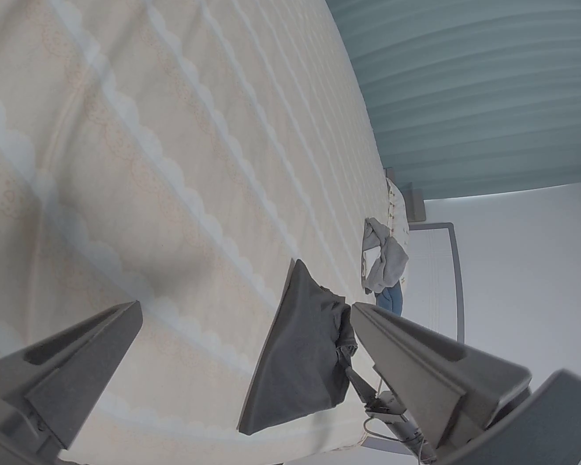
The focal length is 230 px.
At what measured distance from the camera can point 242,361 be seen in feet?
0.699

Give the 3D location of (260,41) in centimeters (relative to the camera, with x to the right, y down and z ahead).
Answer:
(-3.0, -26.2, 24.8)

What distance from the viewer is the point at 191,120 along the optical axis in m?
0.159

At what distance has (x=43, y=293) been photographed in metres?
0.072

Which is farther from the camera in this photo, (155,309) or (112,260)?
(155,309)

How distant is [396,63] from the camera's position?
3.670 feet

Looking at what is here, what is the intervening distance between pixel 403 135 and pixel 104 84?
177.9 centimetres

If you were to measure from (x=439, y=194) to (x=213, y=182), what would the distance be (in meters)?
2.077

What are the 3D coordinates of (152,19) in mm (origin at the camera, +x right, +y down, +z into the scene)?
(-104, -172, 112)

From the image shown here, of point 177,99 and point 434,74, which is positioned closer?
point 177,99

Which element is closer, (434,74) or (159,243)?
(159,243)

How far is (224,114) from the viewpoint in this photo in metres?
0.193

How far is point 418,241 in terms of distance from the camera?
1.601 metres

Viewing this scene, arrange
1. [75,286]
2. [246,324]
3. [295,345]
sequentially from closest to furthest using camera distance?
[75,286], [246,324], [295,345]

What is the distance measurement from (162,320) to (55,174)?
0.115m

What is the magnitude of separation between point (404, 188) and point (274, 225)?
6.298ft

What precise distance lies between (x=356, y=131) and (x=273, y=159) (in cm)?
61.7

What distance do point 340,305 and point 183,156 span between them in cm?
38.5

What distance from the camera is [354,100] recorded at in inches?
32.01

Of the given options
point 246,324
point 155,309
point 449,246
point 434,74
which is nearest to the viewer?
point 155,309

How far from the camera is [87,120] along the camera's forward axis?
0.291ft

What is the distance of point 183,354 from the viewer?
0.152 metres

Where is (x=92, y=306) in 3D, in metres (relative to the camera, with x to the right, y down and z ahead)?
(-0.107, 0.047, 0.097)
